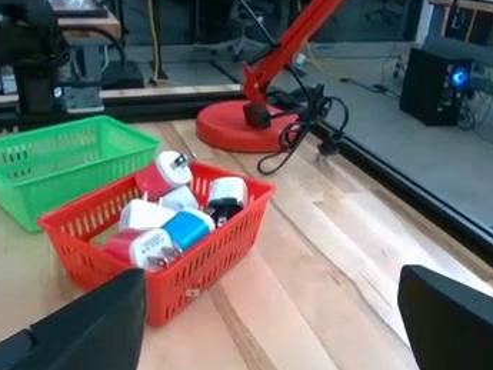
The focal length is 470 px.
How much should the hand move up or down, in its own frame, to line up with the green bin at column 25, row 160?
Down: 0.057 m.

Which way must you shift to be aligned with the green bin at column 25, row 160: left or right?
Left.

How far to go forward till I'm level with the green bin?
0.366 m.

